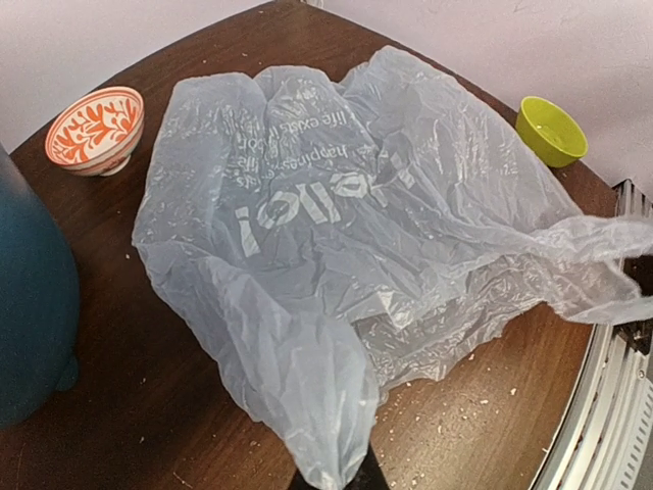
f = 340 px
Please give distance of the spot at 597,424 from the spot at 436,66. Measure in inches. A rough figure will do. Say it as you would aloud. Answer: twenty-one inches
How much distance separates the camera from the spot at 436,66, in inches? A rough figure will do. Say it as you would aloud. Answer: nineteen inches
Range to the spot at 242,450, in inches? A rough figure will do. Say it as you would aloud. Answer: nine inches
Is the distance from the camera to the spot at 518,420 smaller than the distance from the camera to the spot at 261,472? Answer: nope
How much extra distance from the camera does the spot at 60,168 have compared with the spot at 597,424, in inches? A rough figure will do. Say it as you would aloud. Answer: two inches
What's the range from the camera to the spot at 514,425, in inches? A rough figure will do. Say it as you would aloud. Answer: ten inches
